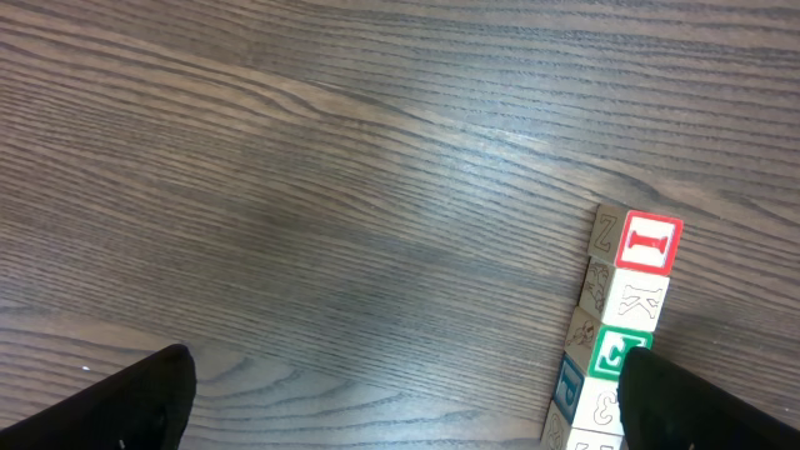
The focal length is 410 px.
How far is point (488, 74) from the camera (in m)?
0.219
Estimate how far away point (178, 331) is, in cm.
23.7
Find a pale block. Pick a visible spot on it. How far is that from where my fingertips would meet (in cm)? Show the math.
Where the fingertips would meet: at (397, 369), depth ~ 9.5 cm
Pale block: at (598, 343), depth ~ 21.0 cm
Forward = object depth - fingertip depth = 21.0 - 9.5 = 11.5 cm
Right of the fingertips ~ 10.3 cm
Down from the fingertips ~ 2.7 cm
Distance = sqrt(forward**2 + right**2 + down**2) = sqrt(11.5**2 + 10.3**2 + 2.7**2) = 15.7 cm
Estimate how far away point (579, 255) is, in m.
0.234
